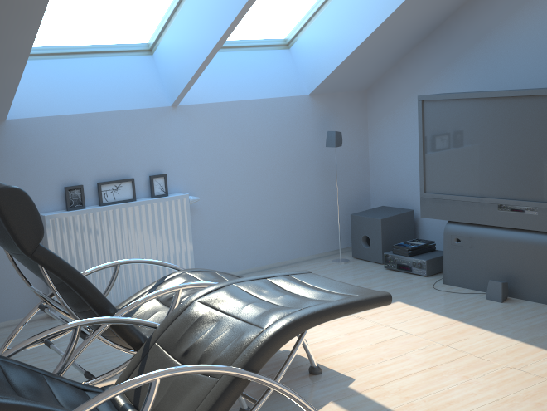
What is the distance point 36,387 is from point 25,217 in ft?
2.55

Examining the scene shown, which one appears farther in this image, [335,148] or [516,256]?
[335,148]

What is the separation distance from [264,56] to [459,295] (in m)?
2.71

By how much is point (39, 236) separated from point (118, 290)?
2.52 m

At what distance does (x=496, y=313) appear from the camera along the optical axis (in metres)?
5.01

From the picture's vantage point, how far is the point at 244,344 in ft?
9.18

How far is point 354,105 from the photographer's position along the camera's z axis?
698cm

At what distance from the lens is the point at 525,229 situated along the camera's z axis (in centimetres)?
527

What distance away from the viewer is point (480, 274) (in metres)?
5.52

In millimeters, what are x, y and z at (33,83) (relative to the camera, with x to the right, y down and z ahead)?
(-1785, -908, 5386)

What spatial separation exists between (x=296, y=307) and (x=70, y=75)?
11.1ft

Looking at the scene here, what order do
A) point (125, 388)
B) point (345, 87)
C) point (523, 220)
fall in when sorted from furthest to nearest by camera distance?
point (345, 87) → point (523, 220) → point (125, 388)

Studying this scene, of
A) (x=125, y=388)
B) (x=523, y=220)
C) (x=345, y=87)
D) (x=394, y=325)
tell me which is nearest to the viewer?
(x=125, y=388)

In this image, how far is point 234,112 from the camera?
6.24 metres

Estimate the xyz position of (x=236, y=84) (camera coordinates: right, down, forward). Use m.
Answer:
(-0.32, -1.04, 6.32)

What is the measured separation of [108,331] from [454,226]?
3081 millimetres

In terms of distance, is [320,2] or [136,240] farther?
[320,2]

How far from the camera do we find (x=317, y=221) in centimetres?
686

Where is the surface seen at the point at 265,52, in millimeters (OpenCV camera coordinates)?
(-74, -1366, 6646)

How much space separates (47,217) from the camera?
5260 millimetres

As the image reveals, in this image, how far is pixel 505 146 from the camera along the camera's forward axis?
5.27 metres

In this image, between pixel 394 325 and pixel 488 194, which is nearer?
pixel 394 325

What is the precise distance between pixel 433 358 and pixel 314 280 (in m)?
1.20
